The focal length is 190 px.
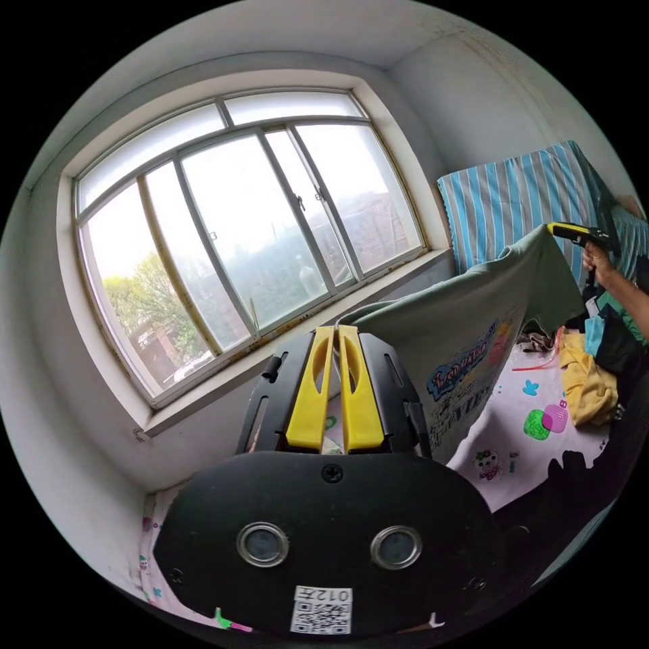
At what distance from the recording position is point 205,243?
0.876 m

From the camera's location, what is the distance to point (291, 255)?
3.620 feet

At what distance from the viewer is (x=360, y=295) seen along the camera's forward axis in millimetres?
1129

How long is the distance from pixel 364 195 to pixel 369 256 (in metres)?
0.491

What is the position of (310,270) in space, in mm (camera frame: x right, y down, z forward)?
(-95, -377, 1171)

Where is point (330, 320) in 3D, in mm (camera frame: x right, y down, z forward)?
(23, -52, 958)

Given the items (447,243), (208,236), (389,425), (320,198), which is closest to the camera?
(389,425)

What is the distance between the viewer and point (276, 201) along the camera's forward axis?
0.988 metres

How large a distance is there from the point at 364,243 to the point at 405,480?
1.452 meters

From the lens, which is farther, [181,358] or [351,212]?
[351,212]

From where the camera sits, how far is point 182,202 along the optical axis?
76.1 centimetres

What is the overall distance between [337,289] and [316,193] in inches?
26.52

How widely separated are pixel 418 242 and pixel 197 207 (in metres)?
1.742

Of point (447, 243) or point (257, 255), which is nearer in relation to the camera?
point (257, 255)

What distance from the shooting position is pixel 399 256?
1413mm

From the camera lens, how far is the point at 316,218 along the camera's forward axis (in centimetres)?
111.9

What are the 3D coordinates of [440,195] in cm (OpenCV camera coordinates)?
(97.9, -115.3, 120.6)

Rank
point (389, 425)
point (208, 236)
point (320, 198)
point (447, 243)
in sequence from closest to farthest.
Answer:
point (389, 425) < point (208, 236) < point (320, 198) < point (447, 243)

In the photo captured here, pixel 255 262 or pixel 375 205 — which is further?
pixel 375 205

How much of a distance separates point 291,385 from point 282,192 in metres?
1.284

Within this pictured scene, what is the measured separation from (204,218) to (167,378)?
97.6 centimetres

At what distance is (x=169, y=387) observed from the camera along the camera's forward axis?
839mm

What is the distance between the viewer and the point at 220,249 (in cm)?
93.0
